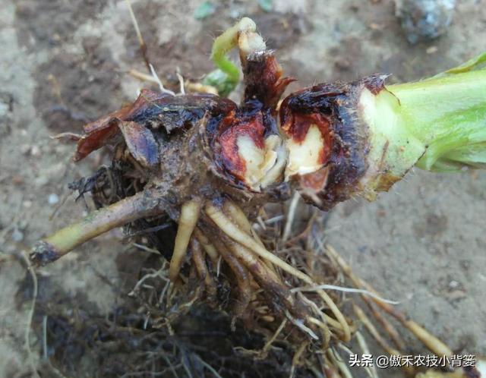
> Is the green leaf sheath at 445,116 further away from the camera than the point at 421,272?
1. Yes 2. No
2. No
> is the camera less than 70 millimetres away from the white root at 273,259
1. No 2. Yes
1. No
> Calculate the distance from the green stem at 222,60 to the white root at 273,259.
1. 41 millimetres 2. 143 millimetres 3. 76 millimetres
1. 41 millimetres
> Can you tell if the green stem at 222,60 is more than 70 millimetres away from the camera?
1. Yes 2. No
1. Yes
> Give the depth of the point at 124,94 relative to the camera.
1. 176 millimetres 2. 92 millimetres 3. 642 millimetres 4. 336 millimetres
1. 176 millimetres
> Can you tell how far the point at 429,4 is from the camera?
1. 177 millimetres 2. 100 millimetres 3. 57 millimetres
1. 177 millimetres
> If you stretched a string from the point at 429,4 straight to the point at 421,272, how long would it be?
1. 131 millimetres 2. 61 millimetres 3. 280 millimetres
2. 61 millimetres
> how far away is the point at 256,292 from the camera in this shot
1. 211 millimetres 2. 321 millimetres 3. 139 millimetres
3. 139 millimetres
